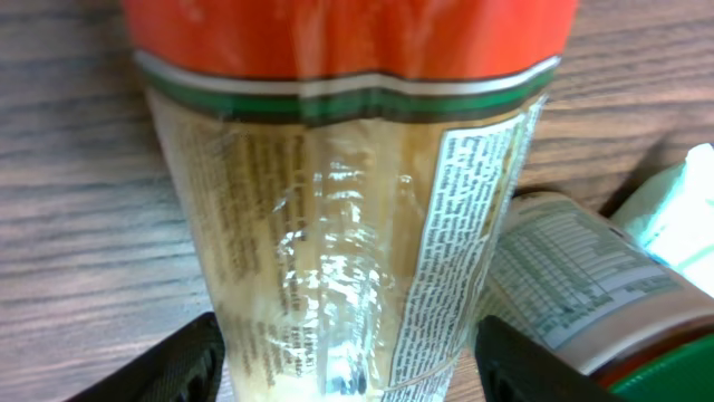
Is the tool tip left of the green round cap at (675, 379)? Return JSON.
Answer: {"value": true}
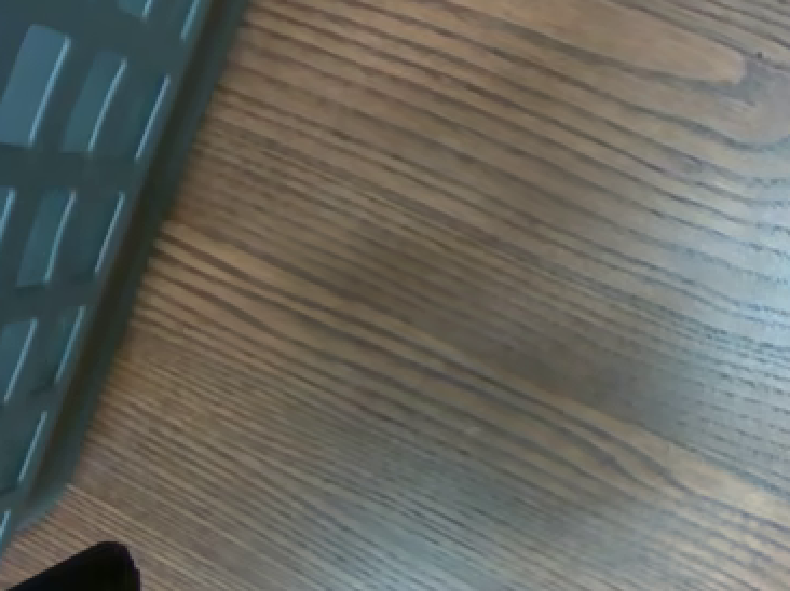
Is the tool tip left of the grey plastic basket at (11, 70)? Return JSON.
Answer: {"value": false}
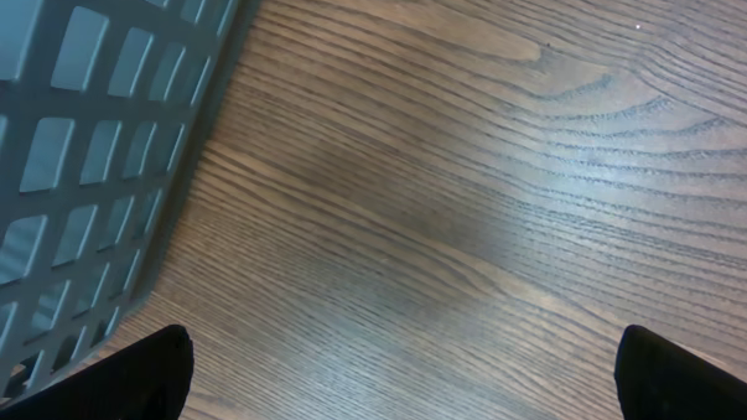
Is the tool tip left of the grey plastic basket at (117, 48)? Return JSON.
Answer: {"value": false}
